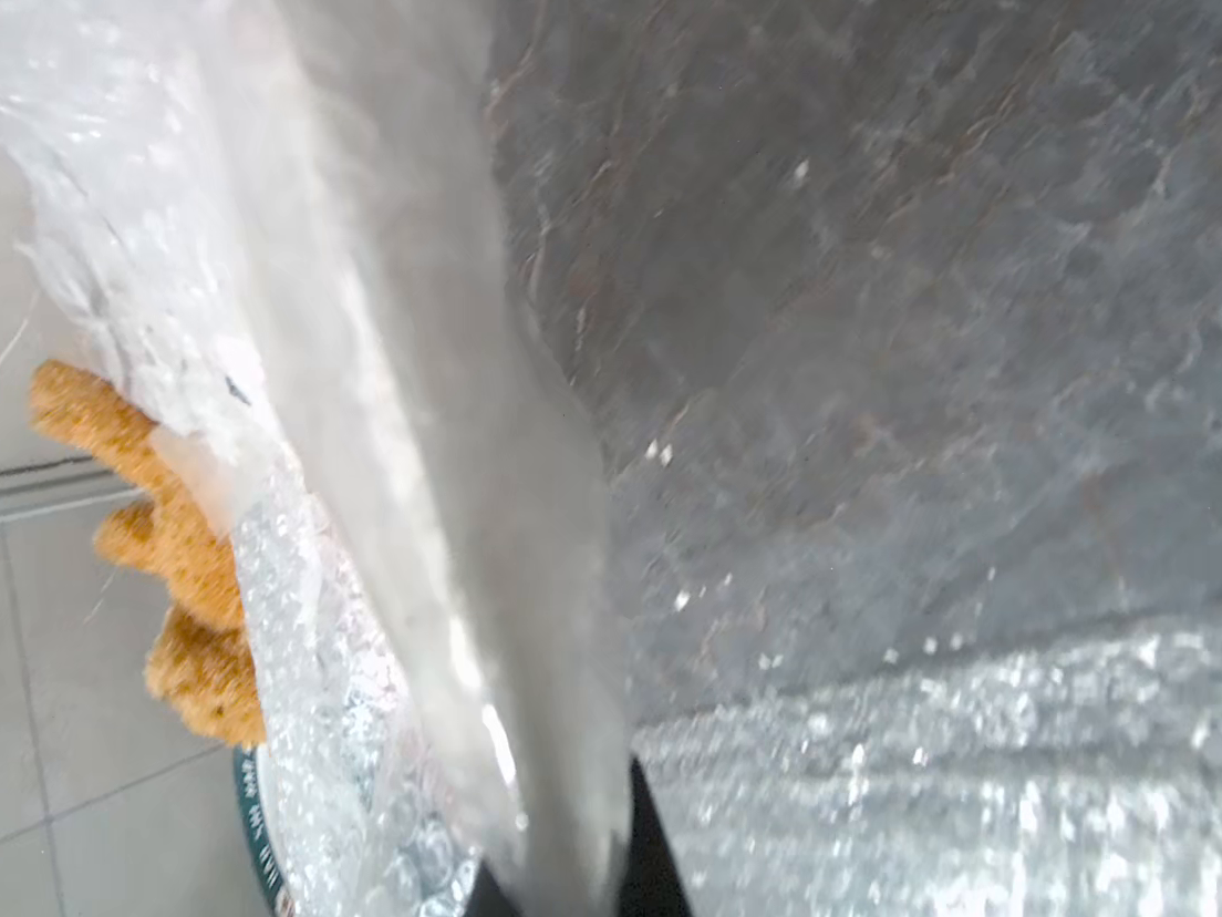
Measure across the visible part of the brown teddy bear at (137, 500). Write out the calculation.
Real size ≈ 27.7 cm
Edge pixels: (79, 369), (245, 745)
Apparent size = √((245 − 79)² + (745 − 369)²) = 411 px
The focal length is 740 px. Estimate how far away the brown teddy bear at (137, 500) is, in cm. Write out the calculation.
Distance from the camera = focal length × real size / apparent size = 740 × 27.7 / 411 = 49.9 cm
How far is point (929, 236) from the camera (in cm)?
20.5
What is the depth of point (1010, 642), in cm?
19.6
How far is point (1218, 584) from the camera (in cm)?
16.2
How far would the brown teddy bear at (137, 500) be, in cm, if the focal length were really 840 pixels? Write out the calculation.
Distance from the camera = focal length × real size / apparent size = 840 × 27.7 / 411 = 56.6 cm
